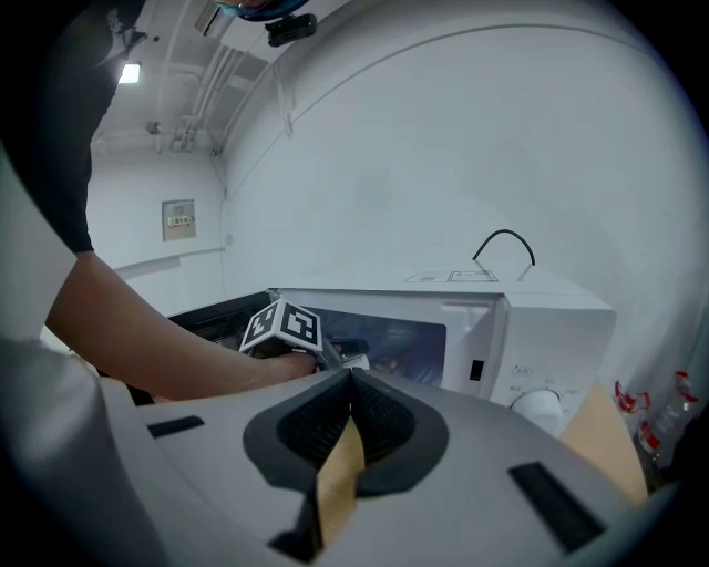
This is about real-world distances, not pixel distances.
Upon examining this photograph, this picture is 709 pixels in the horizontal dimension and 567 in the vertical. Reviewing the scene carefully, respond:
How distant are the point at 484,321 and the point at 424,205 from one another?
0.60 m

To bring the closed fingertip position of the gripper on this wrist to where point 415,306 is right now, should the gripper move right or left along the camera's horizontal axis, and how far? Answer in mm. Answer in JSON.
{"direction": "right", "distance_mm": 61}

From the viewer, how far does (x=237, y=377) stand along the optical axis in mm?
125

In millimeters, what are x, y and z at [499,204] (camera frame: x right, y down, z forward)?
(487, -270, 432)

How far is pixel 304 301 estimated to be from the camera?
0.24 meters

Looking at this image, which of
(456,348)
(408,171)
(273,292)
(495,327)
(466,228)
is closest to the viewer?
(495,327)

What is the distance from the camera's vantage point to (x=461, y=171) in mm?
474

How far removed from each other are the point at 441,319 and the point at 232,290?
8.451 ft

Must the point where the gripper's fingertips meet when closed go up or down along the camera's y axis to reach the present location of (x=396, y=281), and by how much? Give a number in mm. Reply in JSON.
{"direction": "up", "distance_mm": 55}

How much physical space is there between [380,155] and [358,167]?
121 mm

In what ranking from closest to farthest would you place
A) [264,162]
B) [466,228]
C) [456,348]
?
1. [456,348]
2. [466,228]
3. [264,162]

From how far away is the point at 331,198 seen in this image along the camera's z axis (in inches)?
32.56

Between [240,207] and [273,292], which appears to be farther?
[240,207]

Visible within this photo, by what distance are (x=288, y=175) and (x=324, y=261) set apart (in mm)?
682

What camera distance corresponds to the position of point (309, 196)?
0.91m

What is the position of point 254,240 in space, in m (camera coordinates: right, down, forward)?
(-0.975, -0.418, 1.450)

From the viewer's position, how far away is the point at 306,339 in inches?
7.43

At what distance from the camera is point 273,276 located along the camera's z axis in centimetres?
134.1

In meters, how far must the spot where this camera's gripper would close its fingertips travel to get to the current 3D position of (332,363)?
0.11

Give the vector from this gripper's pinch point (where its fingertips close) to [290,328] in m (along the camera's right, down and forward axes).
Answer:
(-0.068, -0.002, 0.077)

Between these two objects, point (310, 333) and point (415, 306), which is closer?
point (415, 306)

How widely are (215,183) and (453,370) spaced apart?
299.9 cm

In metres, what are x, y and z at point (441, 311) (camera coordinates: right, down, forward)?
(0.072, 0.023, 0.130)

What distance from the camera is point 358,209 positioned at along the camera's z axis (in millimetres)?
752

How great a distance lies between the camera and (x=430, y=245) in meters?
0.60

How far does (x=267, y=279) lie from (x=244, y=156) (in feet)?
4.67

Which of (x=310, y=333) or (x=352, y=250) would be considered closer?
(x=310, y=333)
